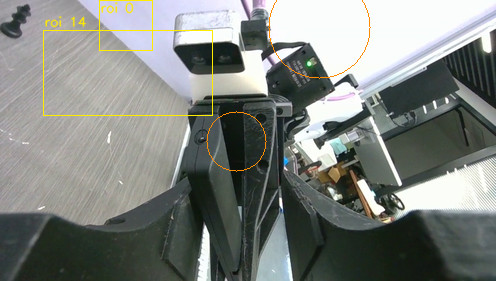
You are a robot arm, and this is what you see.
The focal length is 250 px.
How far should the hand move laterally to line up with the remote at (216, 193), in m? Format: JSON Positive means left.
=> {"left_m": 0.011}
